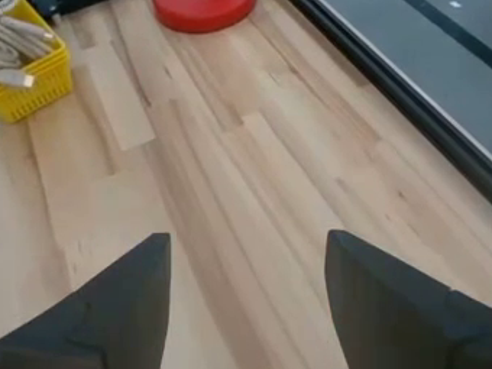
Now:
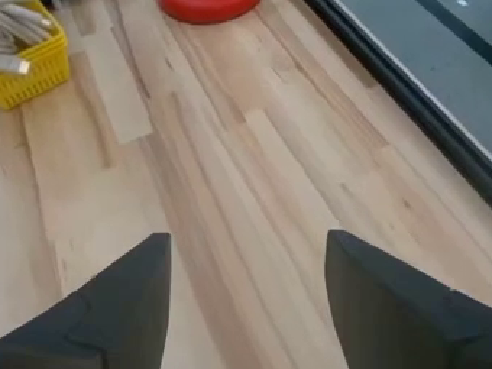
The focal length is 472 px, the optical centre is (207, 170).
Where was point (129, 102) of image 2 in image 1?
[130, 110]
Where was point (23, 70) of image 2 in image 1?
[28, 83]
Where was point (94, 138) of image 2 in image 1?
[98, 146]
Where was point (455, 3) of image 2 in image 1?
[447, 5]
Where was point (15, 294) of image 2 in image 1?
[27, 297]
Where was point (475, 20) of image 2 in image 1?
[468, 21]
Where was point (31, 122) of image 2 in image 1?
[36, 133]
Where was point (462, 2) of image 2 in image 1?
[454, 3]
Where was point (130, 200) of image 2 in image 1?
[135, 203]
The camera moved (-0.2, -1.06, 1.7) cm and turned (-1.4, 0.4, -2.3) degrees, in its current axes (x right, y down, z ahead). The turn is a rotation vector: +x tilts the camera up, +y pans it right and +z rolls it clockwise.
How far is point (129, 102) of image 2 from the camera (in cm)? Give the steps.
Match in image 1: (130, 110)
Lens distortion: small
Without the rotation = (130, 110) rotated by (1.4, -0.4, 2.3) degrees = (129, 95)
Shift in y = 95 - 102 = -7 px, too small to triangulate
Estimated depth: about 54.5 cm
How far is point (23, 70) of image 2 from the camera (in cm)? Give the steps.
Match in image 1: (28, 83)
Lens distortion: small
Without the rotation = (28, 83) rotated by (1.4, -0.4, 2.3) degrees = (27, 64)
Shift in y = 64 - 70 = -6 px, too small to triangulate
Estimated depth: about 49.5 cm
